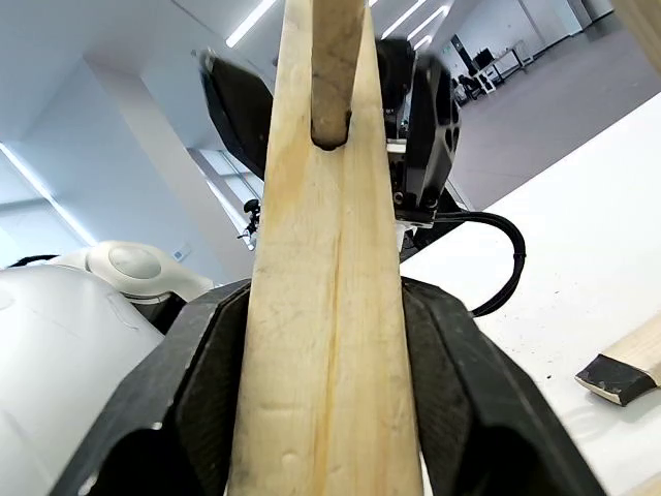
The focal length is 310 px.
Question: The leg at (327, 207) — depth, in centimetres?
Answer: I'd estimate 9.1 centimetres.

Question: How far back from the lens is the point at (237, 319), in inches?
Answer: Its depth is about 3.0 inches.

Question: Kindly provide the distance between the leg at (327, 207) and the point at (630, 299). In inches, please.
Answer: Somewhere around 12.8 inches.

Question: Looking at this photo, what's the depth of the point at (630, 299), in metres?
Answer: Depth: 0.273 metres.

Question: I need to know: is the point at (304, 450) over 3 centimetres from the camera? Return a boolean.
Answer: True

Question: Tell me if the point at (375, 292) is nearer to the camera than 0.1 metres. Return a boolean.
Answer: True

